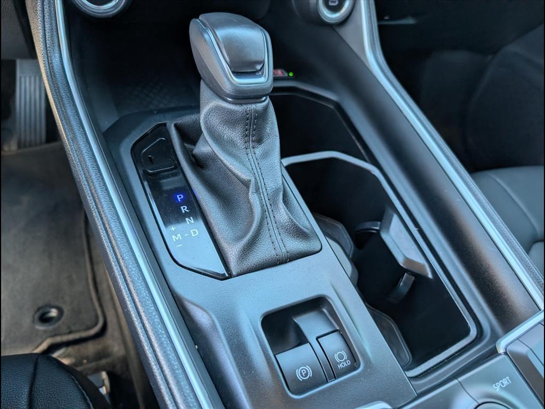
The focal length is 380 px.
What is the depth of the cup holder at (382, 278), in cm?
36.8
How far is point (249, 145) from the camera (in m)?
0.241
